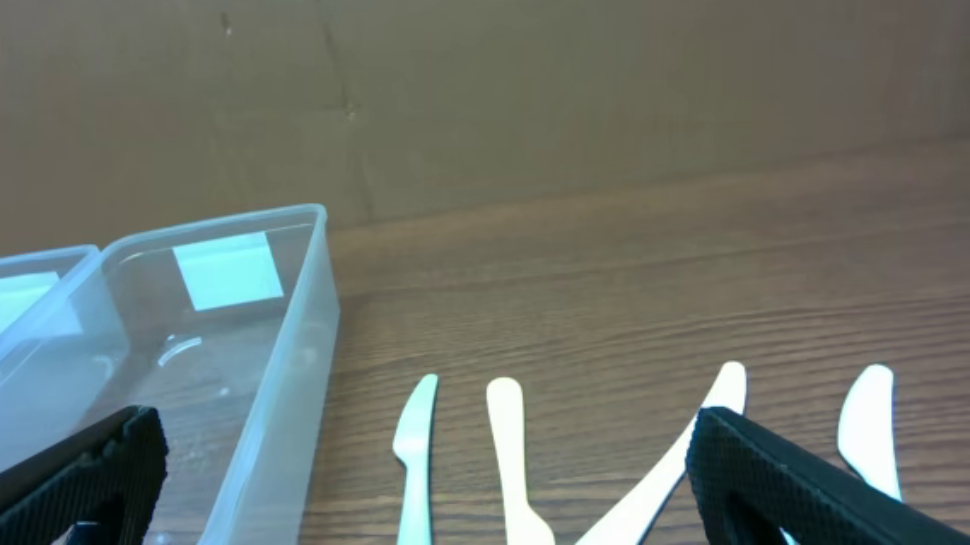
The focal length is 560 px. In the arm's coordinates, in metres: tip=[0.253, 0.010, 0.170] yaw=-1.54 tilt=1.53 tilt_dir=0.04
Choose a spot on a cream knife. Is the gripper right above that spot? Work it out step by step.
Cream knife: at (513, 451)
Where the gripper would land: below the image
Offset right in the image ~ 0.020 m
Offset up in the image ~ 0.159 m
Image right, in the arm's axes = (cos(yaw), sin(yaw)) = (cos(-1.54), sin(-1.54)) = (0.031, -1.000)
Image up, in the arm's axes = (-sin(yaw), cos(yaw)) = (1.000, 0.031)
Move = offset right * image right + offset up * image up = 0.020 * (0.031, -1.000) + 0.159 * (1.000, 0.031) = (0.160, -0.015) m
Target = tip + move = (0.253, 0.010) + (0.160, -0.015) = (0.413, -0.005) m
Distance to move = sqrt(0.160**2 + (-0.015)**2) = 0.161 m
Lined up (within 0.02 m)? 0.161 >= 0.02, so no
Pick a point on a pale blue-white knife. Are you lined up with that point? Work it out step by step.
Pale blue-white knife: at (417, 451)
Where the gripper would land: below the image
Offset right in the image ~ -0.036 m
Offset up in the image ~ 0.167 m
Image right, in the arm's axes = (cos(yaw), sin(yaw)) = (cos(-1.54), sin(-1.54)) = (0.031, -1.000)
Image up, in the arm's axes = (-sin(yaw), cos(yaw)) = (1.000, 0.031)
Move = offset right * image right + offset up * image up = -0.036 * (0.031, -1.000) + 0.167 * (1.000, 0.031) = (0.166, 0.041) m
Target = tip + move = (0.253, 0.010) + (0.166, 0.041) = (0.419, 0.051) m
Distance to move = sqrt(0.166**2 + 0.041**2) = 0.171 m
Lined up (within 0.02 m)? 0.171 >= 0.02, so no
